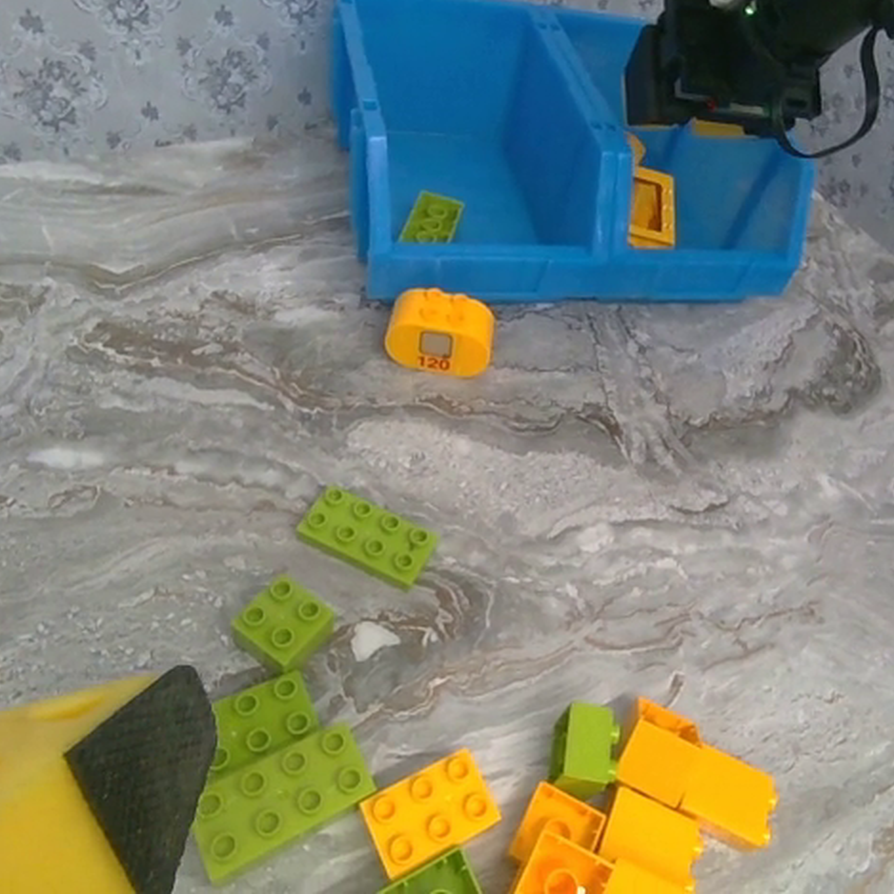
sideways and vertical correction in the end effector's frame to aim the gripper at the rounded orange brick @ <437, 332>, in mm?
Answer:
Move 75 millimetres to the left and 62 millimetres down.
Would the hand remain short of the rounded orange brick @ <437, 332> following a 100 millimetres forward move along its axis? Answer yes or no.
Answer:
Yes
